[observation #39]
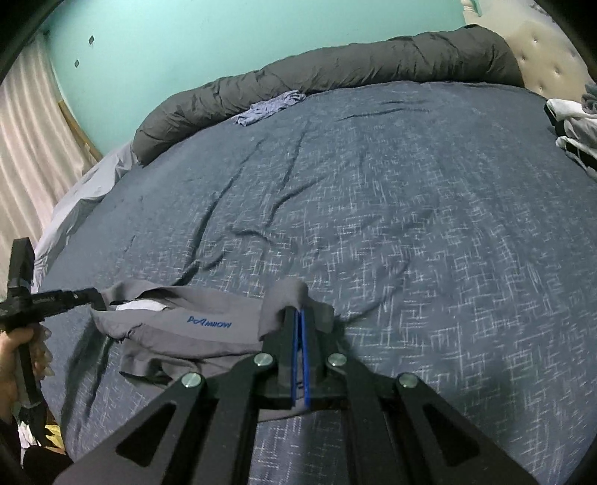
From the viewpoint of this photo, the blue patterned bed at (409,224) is 19.7 cm away.
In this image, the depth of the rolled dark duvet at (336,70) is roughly 58.8 cm.
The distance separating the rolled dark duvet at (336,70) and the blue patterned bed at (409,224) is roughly 72.4 cm.
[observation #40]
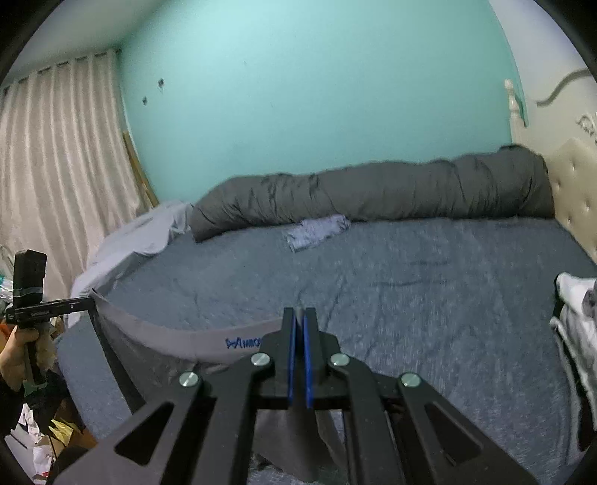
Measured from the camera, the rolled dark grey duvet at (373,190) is 82.2 cm away.
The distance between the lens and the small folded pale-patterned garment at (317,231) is 86.1 cm.
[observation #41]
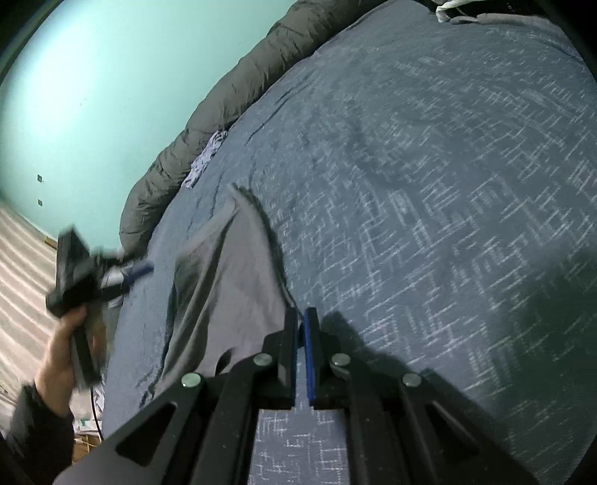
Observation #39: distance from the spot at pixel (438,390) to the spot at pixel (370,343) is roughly 5.7 cm
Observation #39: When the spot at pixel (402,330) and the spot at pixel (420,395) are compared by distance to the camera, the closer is the spot at pixel (420,395).
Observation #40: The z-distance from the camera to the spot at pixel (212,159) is 135.5 cm.
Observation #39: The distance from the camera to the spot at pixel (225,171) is 39.9 cm.
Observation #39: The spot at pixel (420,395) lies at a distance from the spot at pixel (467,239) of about 16.3 cm.
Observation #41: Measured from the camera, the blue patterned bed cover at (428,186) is 11.2 cm away.
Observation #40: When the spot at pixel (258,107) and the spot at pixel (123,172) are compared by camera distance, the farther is the spot at pixel (123,172).
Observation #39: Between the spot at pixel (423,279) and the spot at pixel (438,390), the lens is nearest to the spot at pixel (438,390).
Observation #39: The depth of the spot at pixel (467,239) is 16.2 cm.
